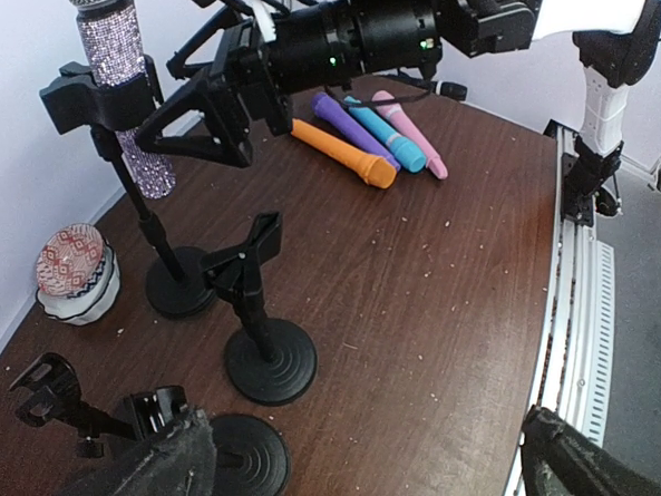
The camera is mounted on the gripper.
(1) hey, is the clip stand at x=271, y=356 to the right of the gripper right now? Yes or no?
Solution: no
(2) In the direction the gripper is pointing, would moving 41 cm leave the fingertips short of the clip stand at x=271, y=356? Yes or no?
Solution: no
